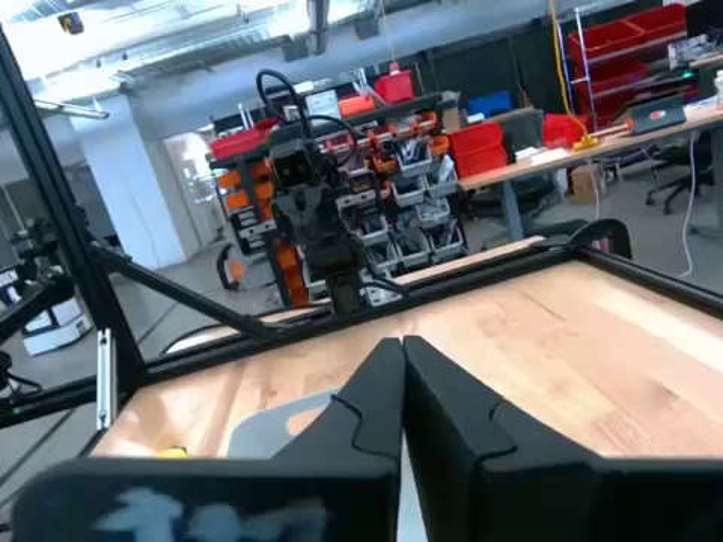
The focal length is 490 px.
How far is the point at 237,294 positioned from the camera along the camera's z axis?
3.380m

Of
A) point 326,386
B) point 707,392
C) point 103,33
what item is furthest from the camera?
point 103,33

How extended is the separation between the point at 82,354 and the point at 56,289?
3.289 m

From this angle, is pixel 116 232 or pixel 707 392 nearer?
pixel 707 392

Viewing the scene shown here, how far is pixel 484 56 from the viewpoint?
12.005 feet

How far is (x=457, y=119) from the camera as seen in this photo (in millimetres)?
2381

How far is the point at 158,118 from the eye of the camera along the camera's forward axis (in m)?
4.739

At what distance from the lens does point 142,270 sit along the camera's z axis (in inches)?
28.43

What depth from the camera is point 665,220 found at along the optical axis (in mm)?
3104

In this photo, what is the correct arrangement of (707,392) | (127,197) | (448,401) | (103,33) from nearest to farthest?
(448,401) → (707,392) → (103,33) → (127,197)

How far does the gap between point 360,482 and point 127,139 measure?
5402 millimetres

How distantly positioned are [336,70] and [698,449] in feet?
15.305

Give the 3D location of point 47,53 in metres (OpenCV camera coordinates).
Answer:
(-2.752, -1.906, 4.184)

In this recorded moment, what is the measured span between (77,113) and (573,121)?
14.270 feet

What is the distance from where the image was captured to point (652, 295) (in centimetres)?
57.8

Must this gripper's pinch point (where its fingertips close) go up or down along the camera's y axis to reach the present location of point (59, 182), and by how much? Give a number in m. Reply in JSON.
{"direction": "up", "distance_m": 0.140}

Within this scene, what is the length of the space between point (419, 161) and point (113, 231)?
12.791 ft

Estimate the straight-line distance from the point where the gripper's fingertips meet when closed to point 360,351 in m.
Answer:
0.555

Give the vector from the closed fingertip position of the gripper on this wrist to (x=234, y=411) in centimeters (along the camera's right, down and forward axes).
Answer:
(-16.2, 15.2, 47.7)

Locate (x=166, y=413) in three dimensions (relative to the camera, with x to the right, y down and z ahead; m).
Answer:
(-0.257, 0.187, 0.635)

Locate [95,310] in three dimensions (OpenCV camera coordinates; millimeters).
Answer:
(-386, 58, 697)

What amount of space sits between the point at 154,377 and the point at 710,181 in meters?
3.209

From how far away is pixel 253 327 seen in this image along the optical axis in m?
0.753

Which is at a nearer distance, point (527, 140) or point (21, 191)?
point (527, 140)

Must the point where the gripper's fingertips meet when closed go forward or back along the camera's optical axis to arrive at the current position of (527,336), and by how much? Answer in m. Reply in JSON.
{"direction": "forward", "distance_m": 0.457}

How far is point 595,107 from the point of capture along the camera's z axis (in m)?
3.519

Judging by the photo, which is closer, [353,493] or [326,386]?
[353,493]
